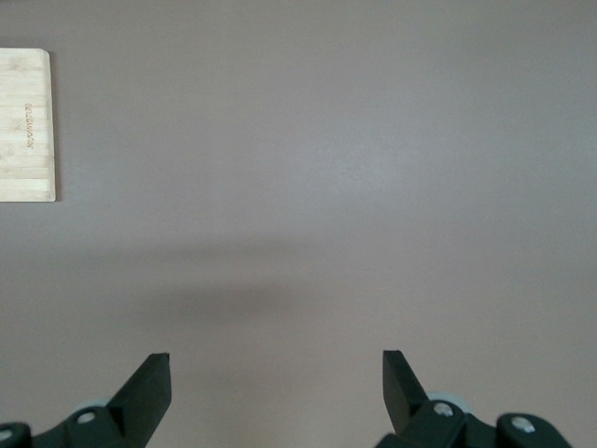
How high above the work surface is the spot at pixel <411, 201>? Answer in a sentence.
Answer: It's 0.0 cm up.
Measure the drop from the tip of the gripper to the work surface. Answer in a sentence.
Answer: The drop is 43.3 cm.
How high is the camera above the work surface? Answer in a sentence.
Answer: It's 59.2 cm up.
